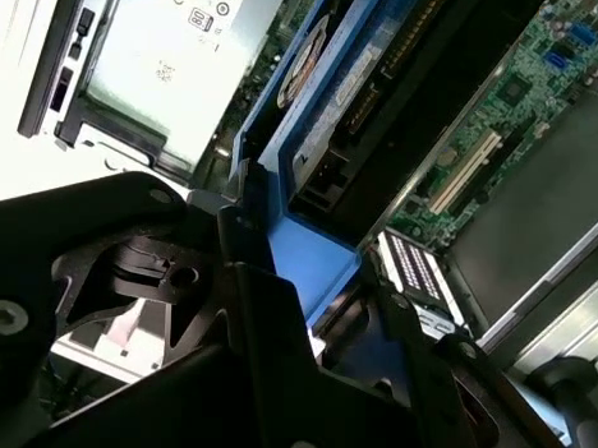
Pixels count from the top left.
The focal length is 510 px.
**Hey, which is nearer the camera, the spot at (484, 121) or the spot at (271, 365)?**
The spot at (271, 365)

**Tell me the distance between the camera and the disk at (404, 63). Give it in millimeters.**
Around 123 millimetres

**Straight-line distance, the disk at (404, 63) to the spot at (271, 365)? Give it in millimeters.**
Around 80 millimetres

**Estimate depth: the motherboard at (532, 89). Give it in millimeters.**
Around 436 millimetres

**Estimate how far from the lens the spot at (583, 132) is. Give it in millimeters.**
Around 412 millimetres

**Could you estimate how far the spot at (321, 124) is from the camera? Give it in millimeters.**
Around 141 millimetres

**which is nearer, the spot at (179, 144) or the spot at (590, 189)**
The spot at (179, 144)

